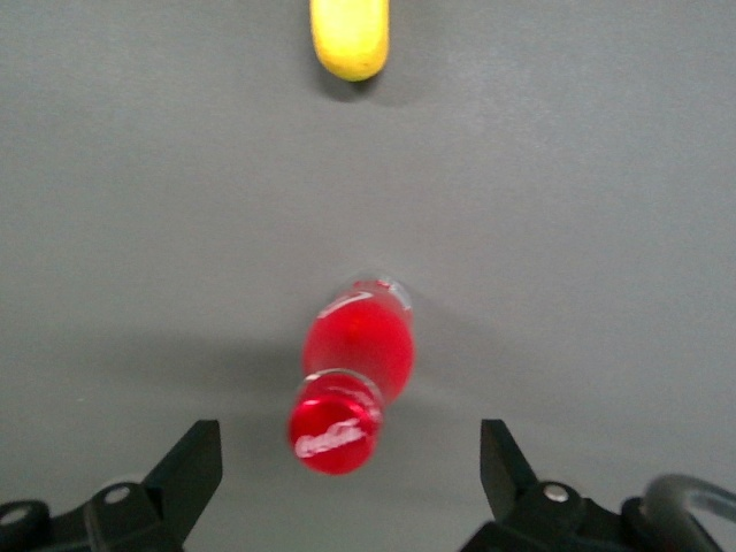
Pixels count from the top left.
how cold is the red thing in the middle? i can't tell its temperature from a photo.
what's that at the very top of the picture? it's a smooth yellow object with a rounded end, partly cut off by the edge of the photo.
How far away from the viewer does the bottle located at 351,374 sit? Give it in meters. 0.135 m
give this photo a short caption red bottle between gripper fingers
